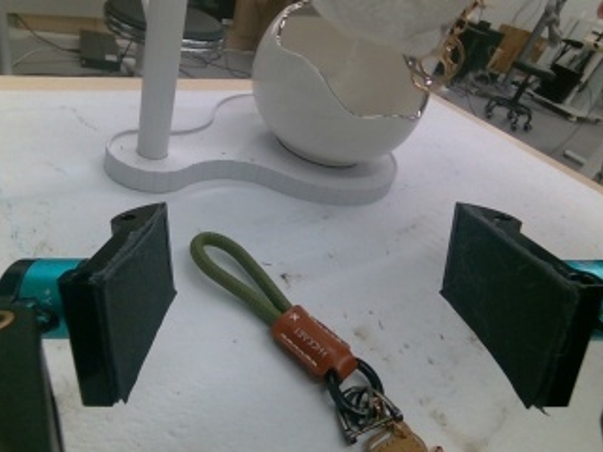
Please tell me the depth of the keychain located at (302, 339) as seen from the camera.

~18.4 cm

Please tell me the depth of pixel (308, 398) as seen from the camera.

~17.4 cm

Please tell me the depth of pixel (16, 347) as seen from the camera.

~5.5 cm

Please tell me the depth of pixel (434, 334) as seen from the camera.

~23.3 cm

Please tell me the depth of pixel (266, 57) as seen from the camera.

~28.1 cm

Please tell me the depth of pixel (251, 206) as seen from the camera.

~27.5 cm

